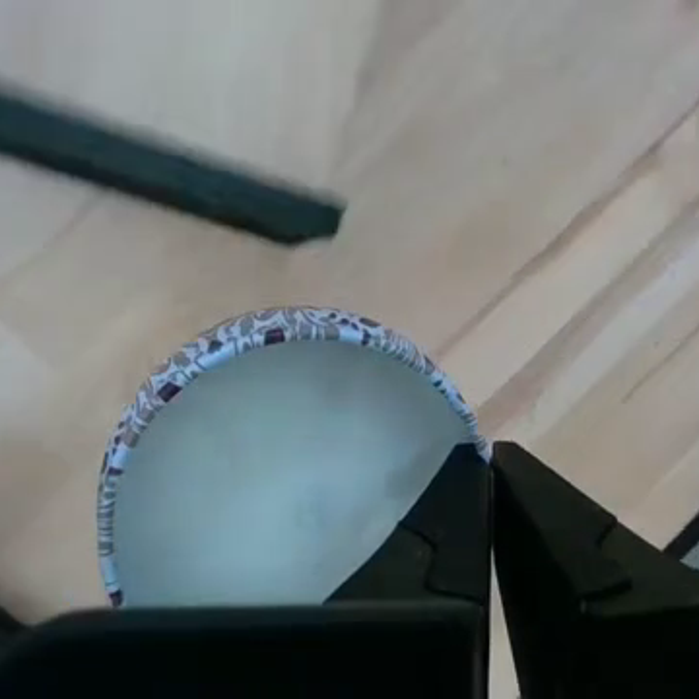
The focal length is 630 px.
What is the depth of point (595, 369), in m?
0.416
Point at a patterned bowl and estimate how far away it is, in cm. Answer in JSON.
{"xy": [288, 433], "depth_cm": 10.5}
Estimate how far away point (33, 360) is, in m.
0.325
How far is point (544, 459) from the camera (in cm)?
41.8
